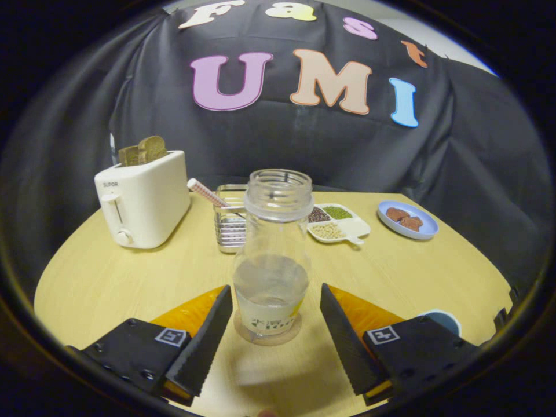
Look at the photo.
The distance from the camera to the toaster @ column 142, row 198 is 24.7 cm.
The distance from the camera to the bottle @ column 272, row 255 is 10.5 cm.
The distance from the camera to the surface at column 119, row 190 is 21.9 cm.
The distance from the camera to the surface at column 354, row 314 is 9.1 cm.
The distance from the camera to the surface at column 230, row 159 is 68.0 cm.
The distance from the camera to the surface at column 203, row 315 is 9.2 cm.
